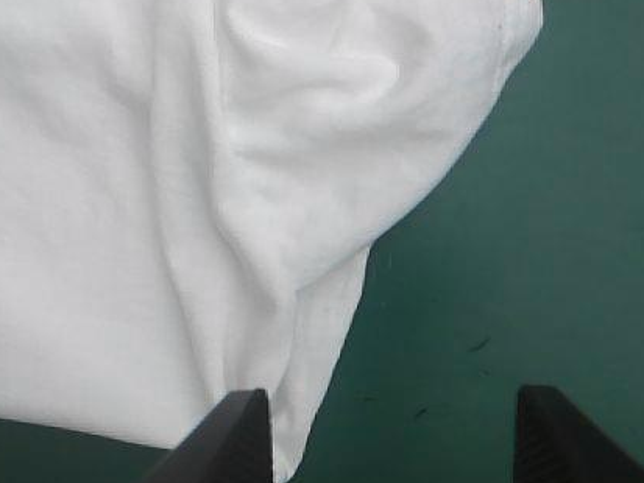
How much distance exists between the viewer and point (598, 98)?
0.264 meters

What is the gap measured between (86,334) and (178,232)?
48 millimetres

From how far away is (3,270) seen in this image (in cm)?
27.0

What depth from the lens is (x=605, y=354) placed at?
0.270 meters

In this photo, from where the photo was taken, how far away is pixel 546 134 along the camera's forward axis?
0.872ft

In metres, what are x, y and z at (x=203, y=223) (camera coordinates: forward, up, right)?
(0.256, 0.006, -0.039)

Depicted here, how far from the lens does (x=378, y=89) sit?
24.9 centimetres

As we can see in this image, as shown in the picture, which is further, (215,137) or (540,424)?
(215,137)

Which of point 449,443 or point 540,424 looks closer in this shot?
point 540,424

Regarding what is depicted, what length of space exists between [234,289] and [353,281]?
0.132ft

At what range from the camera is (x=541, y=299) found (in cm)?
27.0

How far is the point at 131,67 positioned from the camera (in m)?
0.257

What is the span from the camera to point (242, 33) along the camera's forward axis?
0.782 ft

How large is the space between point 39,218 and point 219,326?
0.071m

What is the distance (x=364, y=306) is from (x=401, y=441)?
2.00 inches

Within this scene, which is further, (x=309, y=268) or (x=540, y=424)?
(x=309, y=268)

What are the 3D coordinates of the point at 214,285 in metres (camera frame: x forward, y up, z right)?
(0.260, -0.015, -0.036)

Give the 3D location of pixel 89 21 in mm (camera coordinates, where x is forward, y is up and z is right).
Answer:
(255, 71, -74)

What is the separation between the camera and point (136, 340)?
270mm

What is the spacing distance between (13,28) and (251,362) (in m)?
0.133

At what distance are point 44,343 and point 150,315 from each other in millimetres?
36
